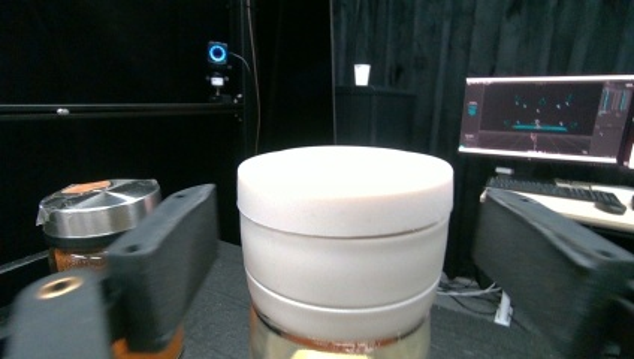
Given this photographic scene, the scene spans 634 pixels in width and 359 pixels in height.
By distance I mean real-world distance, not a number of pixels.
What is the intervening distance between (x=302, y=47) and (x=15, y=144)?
2.840ft

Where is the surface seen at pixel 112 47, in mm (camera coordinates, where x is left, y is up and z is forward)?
(592, 384, 937)

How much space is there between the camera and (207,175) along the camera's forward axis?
1.257 m

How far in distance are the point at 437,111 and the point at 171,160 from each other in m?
1.819

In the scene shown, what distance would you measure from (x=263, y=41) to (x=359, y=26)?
1.599 m

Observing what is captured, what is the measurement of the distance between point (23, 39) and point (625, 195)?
7.197 ft

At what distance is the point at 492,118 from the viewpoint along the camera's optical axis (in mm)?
1858

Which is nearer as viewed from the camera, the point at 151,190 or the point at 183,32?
the point at 151,190

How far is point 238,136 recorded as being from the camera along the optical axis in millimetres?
1298

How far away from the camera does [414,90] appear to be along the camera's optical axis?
2.357 m

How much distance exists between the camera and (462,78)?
2166 millimetres

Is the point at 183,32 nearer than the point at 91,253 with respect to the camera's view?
No

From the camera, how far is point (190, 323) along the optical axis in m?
0.218

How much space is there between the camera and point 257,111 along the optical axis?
1.237 metres

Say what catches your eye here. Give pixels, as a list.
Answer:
- white-lidded jar (344, 247)

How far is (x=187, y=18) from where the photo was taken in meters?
1.103

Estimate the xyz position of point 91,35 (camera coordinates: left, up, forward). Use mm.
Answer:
(622, 400, 894)

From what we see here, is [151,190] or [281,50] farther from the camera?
[281,50]
